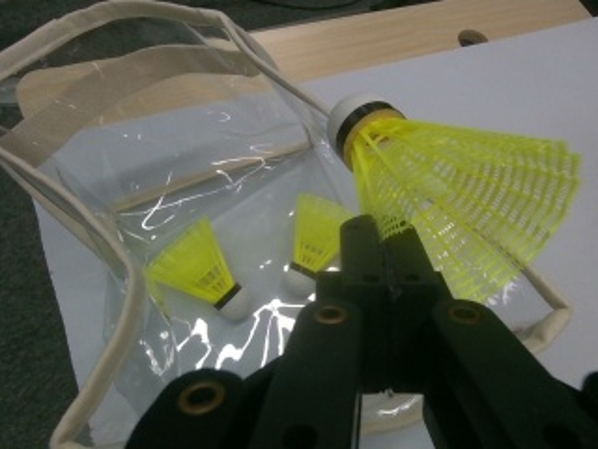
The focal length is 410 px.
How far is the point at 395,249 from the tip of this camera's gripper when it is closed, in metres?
0.019

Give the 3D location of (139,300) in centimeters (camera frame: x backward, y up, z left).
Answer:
(-15.7, -2.8, 5.9)

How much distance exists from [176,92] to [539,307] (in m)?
0.419

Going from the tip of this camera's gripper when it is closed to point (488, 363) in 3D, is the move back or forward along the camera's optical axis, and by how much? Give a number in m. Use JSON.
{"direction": "back", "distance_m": 0.054}

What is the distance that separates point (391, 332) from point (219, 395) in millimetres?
36

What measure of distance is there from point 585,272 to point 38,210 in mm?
525

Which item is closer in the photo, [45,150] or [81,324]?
[45,150]

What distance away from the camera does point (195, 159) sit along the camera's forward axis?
0.386m

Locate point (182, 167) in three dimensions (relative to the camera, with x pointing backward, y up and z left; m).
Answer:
(-0.382, 0.052, 0.106)

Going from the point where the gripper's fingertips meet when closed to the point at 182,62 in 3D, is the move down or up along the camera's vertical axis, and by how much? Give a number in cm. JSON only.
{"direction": "up", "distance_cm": 11.9}

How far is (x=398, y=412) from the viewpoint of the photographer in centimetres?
32.5

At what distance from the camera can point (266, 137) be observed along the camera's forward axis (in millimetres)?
405

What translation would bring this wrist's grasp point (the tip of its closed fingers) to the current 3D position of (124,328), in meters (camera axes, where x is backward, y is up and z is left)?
(-0.036, -0.030, 0.081)

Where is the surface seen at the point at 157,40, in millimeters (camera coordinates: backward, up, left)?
(-274, 122, 92)

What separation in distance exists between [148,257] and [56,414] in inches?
32.33

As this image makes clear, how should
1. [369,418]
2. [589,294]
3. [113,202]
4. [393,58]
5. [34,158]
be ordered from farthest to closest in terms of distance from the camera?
[393,58], [589,294], [113,202], [369,418], [34,158]

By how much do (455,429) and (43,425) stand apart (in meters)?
1.119

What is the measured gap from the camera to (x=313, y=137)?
1.360 ft

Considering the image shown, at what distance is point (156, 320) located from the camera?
33.1cm

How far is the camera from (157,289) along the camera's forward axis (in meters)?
0.339

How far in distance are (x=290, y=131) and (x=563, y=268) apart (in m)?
0.316

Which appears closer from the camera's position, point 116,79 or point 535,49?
point 116,79

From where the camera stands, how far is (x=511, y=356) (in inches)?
2.28

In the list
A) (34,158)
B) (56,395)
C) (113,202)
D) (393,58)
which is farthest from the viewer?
(56,395)

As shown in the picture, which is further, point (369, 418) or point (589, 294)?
point (589, 294)

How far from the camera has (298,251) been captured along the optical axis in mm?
342

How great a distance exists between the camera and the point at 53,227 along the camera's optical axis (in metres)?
0.353
